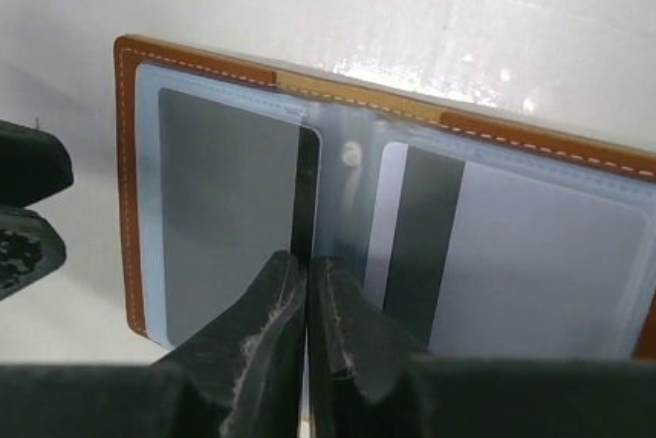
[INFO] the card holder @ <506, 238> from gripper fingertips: 48 mm
